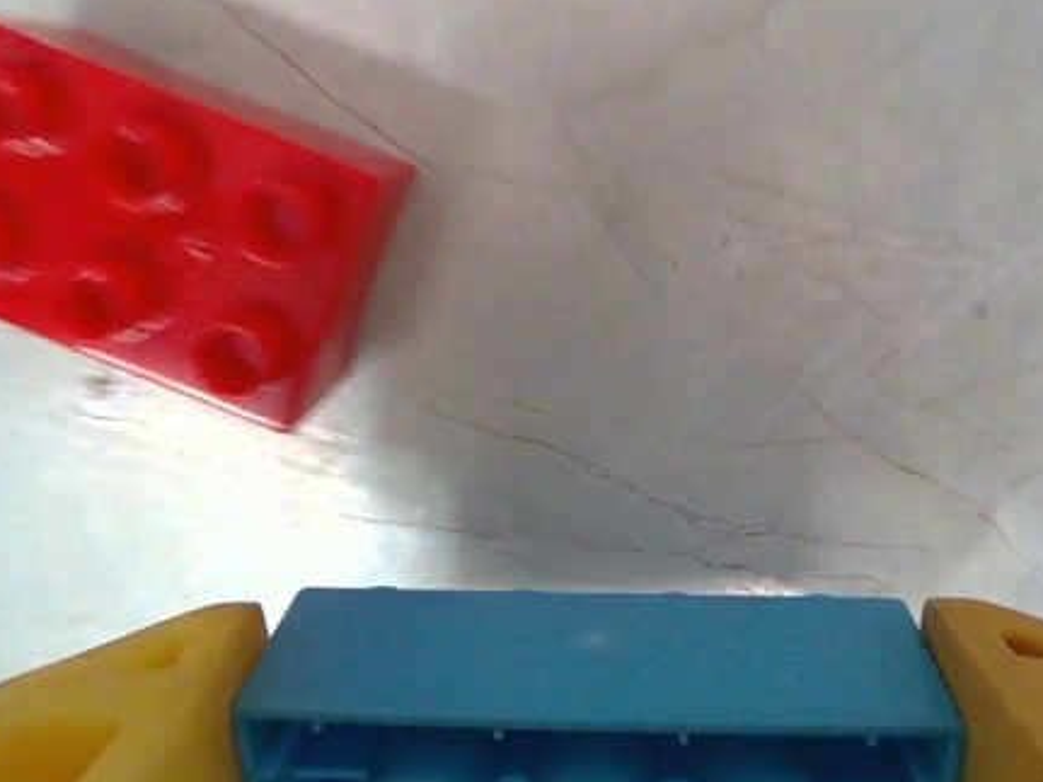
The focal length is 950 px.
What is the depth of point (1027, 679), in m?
0.07
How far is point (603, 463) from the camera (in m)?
0.13
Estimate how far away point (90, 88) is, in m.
0.10
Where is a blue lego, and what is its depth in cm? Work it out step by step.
Pixel: (431, 734)
Edge pixels: (238, 734), (961, 734)
Size in the image = 961 - 238 = 723 px
Actual size ≈ 6.3 cm
Distance from the camera = focal length · actual size / size in the image = 950 · 6.3 / 723 = 8.3 cm
